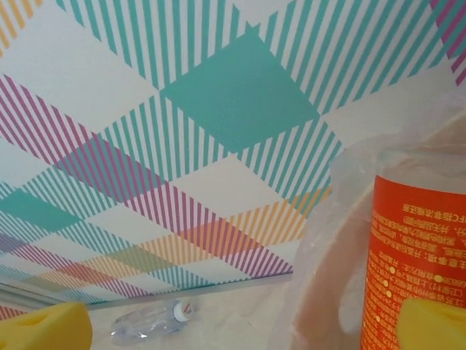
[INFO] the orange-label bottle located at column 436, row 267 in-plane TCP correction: 6.3 centimetres to the right, 0.1 centimetres up
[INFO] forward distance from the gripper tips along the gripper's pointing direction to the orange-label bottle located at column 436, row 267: 2.0 centimetres
